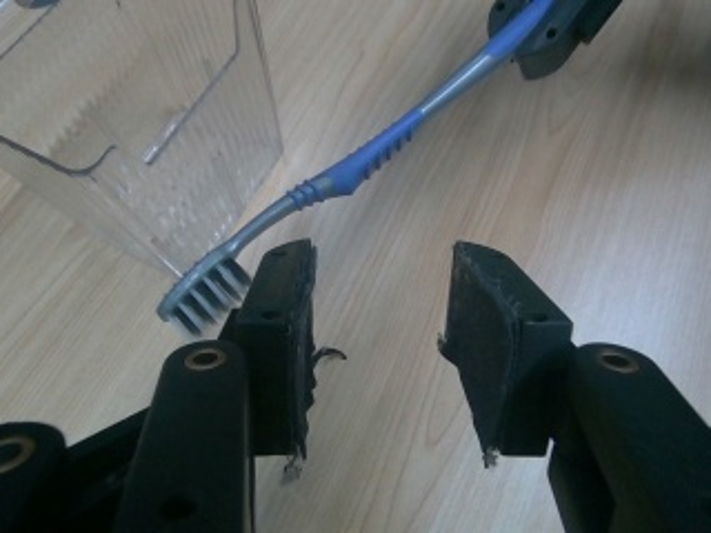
quick check: pixel [41, 394] or pixel [607, 54] closer to cam?
Answer: Between pixel [607, 54] and pixel [41, 394], the nearer to the camera turns out to be pixel [41, 394].
How far is pixel [321, 161] from where the picture was taken? Round it.
Answer: Judging by eye, pixel [321, 161] is 11 inches from the camera.
So how far away from us is pixel [298, 54] in this picture? Round it.
Answer: The picture puts pixel [298, 54] at a depth of 13 inches.
I'd like the distance from the camera to pixel [265, 434]. Round it.
Answer: Measured from the camera, pixel [265, 434] is 3 inches away.
In three-dimensional space, how far apart are pixel [607, 54] and pixel [389, 476]? Round it.
Answer: distance from pixel [607, 54] to pixel [389, 476] is roughly 11 inches
Estimate depth: pixel [389, 476]. Round it.
Answer: From the lens, pixel [389, 476] is about 8 inches away.
Estimate depth: pixel [107, 174]. Round it.
Answer: The camera's distance to pixel [107, 174] comes out to 6 inches.
How far is it from pixel [41, 394] over to pixel [265, 434]? Round it.
Answer: Measured point to point, pixel [41, 394] and pixel [265, 434] are 8 inches apart.
